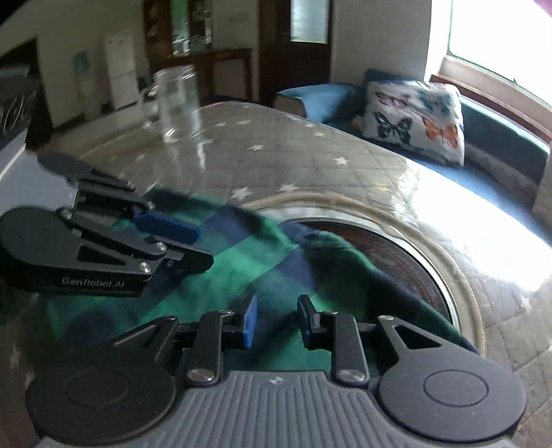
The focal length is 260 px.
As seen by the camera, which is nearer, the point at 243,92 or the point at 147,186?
the point at 147,186

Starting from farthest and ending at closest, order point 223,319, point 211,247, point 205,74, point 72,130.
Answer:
point 72,130 > point 205,74 > point 211,247 > point 223,319

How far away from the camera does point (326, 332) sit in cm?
9.4

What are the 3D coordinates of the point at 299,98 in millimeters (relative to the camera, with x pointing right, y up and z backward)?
(129, 766, -1234)

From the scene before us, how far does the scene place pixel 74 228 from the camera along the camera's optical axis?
0.114 m

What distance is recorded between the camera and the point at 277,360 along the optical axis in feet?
0.456

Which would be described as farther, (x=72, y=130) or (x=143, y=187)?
(x=72, y=130)

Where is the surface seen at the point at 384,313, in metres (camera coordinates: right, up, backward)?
(0.079, -0.054, -0.171)

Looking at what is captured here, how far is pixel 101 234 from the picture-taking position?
0.396ft

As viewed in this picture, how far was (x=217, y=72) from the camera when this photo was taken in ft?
8.727

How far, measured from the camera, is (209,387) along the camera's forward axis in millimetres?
55

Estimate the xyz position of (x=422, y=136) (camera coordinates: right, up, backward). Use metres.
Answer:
(0.808, 0.570, -1.160)

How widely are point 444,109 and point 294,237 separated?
58.55 inches

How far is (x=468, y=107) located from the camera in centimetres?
109.6

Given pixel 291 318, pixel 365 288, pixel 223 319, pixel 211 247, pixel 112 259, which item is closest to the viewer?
pixel 223 319

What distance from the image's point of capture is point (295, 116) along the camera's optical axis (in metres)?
0.548

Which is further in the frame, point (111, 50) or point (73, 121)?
point (73, 121)

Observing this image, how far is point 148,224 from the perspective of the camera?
6.75 inches

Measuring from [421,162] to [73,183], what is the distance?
141.0 centimetres

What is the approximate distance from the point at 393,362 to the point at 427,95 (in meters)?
1.652

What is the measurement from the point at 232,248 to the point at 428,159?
139.1cm

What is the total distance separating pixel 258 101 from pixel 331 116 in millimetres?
1448

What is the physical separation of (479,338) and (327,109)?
1.519 metres
